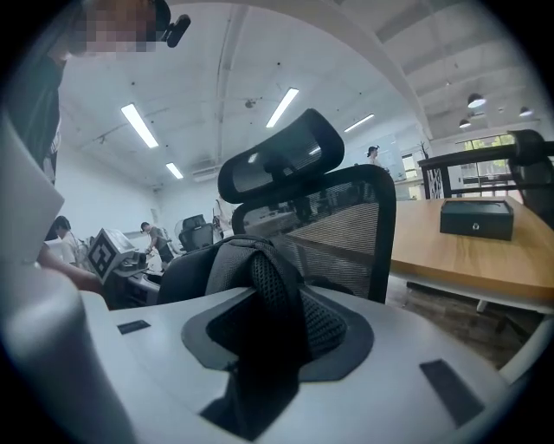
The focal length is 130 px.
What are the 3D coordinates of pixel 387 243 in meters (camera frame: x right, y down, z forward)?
(0.250, 0.050, 0.247)

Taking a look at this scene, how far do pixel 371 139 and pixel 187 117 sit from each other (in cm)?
605.6

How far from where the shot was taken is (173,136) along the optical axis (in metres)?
2.442

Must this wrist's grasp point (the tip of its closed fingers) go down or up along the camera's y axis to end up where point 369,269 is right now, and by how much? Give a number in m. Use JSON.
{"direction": "down", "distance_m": 0.066}

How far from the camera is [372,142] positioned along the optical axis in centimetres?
398.4

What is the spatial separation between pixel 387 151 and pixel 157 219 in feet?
29.275

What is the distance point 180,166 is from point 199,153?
92.1 centimetres

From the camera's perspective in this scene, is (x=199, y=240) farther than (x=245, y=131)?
No

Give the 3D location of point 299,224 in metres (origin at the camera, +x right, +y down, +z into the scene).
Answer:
(0.064, 0.008, 0.383)

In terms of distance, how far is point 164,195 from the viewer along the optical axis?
4.216 m

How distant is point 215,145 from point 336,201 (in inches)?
185.14

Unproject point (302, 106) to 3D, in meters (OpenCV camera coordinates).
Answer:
(0.744, -3.528, 3.215)

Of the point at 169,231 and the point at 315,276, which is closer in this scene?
the point at 315,276

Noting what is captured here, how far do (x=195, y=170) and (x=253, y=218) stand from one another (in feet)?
17.106

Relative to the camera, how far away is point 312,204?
0.353m

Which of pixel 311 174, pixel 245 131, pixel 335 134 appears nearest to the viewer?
pixel 335 134

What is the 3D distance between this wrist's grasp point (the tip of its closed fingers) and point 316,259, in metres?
0.285

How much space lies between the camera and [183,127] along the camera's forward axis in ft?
7.743

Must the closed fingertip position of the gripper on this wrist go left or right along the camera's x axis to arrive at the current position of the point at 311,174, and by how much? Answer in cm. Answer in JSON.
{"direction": "right", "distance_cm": 8.2}

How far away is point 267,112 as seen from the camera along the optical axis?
3150 mm

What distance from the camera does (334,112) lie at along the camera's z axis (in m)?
3.731

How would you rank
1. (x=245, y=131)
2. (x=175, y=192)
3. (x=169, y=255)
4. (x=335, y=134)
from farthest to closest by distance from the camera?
(x=175, y=192) → (x=245, y=131) → (x=169, y=255) → (x=335, y=134)

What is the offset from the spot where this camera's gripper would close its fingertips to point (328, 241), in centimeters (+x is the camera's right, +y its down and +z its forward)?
(14.1, 0.1, 22.8)

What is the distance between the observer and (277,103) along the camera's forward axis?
114.15 inches

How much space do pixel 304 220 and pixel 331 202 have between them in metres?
0.093

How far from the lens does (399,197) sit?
3.575 metres

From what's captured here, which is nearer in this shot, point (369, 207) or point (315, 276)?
point (369, 207)
